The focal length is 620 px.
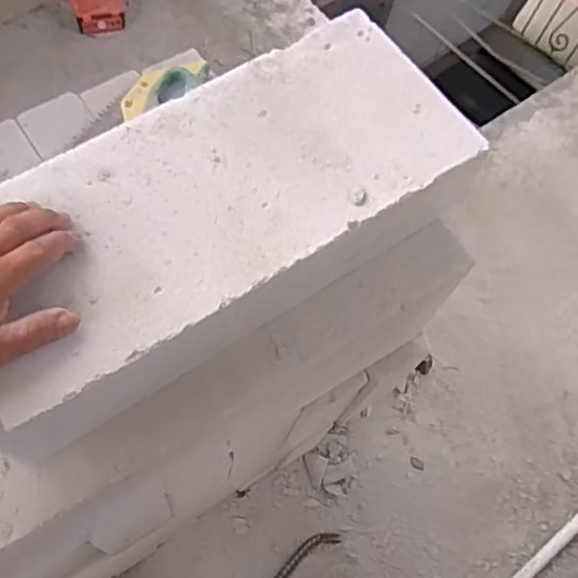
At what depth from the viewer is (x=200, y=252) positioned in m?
0.50

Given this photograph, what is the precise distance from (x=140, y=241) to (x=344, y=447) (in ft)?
3.16

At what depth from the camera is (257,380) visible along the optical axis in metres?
0.57

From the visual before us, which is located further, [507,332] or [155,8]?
[155,8]

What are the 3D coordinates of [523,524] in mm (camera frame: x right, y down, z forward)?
(503, 510, 1336)

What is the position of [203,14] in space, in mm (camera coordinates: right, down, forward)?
(-253, -776, 1860)

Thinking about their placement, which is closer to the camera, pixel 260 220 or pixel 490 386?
pixel 260 220

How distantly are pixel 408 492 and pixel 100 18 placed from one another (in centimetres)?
148.2

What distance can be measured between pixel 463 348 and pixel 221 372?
106.9 cm

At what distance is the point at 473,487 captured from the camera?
4.477ft

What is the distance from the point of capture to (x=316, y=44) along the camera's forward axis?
619mm

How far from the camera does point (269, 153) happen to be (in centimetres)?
55.5

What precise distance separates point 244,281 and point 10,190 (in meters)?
0.21

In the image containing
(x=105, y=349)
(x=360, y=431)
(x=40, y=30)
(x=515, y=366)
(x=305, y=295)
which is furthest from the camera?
(x=40, y=30)

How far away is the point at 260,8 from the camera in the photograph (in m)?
1.91

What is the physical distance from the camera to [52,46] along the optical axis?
68.75 inches

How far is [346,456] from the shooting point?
133.9 centimetres

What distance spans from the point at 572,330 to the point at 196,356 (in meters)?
1.28

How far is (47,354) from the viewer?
44.7 cm

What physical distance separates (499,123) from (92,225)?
156.1cm

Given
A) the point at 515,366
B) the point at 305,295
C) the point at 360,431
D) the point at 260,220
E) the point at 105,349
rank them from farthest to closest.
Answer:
the point at 515,366 > the point at 360,431 > the point at 305,295 > the point at 260,220 > the point at 105,349

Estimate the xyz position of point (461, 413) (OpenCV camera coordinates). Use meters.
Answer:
(0.394, 0.291, 1.446)

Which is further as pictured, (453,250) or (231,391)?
(453,250)
